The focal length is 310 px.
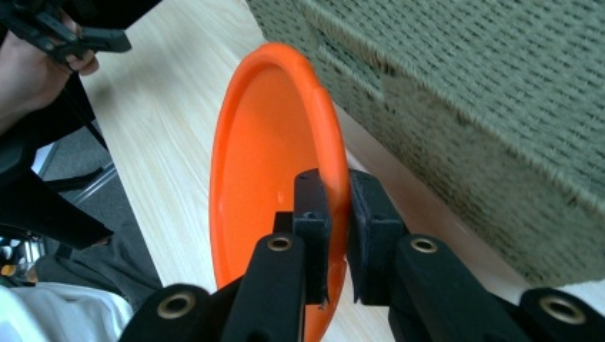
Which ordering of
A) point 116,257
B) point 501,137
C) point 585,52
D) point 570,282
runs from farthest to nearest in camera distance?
point 116,257 > point 585,52 > point 570,282 > point 501,137

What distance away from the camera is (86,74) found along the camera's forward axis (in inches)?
16.56

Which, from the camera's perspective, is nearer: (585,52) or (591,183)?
(591,183)

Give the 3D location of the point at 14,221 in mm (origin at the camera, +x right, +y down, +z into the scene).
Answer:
(-441, 77, 474)

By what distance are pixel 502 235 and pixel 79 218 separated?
63.8cm

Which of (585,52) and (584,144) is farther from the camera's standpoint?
(585,52)

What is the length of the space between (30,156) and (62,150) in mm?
1485

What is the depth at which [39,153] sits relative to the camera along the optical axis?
61.09 inches

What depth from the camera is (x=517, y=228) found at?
7.09 inches

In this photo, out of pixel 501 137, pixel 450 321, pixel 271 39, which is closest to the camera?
pixel 450 321

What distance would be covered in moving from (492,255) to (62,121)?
5.145ft

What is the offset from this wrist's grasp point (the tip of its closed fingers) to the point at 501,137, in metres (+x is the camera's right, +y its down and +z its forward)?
(0.082, -0.024, 0.027)

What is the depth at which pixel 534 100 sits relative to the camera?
10.07 inches

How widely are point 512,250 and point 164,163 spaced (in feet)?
1.142

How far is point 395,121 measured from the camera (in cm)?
22.6

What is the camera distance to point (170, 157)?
0.367 meters

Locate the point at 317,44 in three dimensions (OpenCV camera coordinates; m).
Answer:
(0.014, -0.108, 0.262)

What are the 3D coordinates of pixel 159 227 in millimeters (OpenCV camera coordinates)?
(-153, 60, 332)

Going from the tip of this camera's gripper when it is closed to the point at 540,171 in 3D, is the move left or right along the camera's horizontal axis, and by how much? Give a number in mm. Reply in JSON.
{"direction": "right", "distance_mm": 93}

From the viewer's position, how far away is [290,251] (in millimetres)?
67

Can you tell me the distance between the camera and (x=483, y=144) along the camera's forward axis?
154 mm

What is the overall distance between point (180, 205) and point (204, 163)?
0.175 ft

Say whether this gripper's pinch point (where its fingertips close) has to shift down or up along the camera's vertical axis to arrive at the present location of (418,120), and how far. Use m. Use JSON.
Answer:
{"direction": "up", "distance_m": 0.041}

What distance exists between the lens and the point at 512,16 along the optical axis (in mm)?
292

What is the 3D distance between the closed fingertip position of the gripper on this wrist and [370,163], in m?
0.180

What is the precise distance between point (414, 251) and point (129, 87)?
49.0 centimetres

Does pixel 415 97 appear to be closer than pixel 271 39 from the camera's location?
Yes
